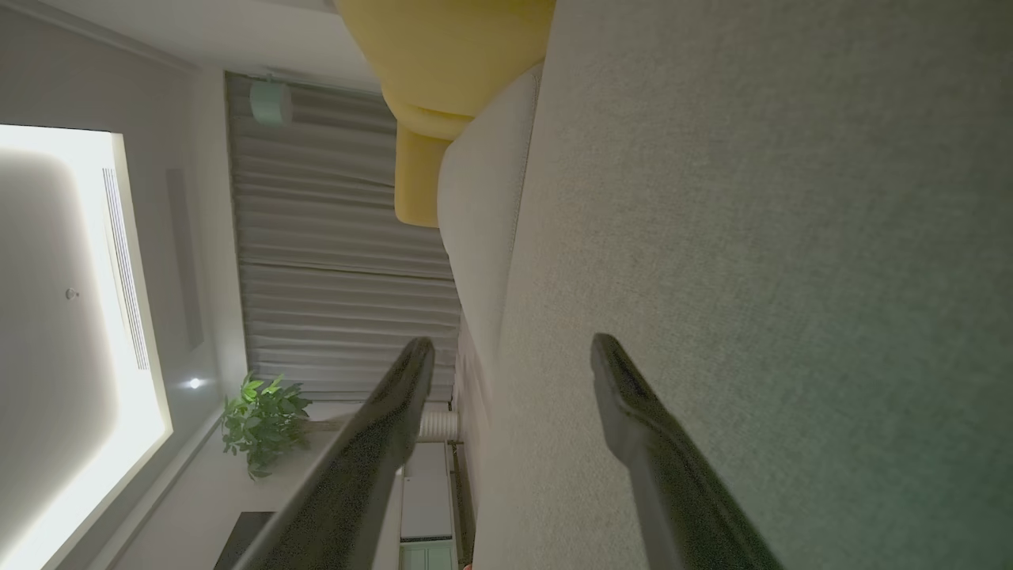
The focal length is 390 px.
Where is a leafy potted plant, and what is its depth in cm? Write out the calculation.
Position in the image: (260, 419)
Edge pixels: (233, 454), (299, 386)
Size in pixels = √((299 − 233)² + (454 − 386)²) = 95 px
Physical size ≈ 77.9 cm
Distance = focal length × physical size ÷ size in pixels = 390 × 77.9 ÷ 95 = 319.8 cm
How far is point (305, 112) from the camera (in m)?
3.237
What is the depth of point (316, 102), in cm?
322.7
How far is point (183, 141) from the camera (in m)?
3.066
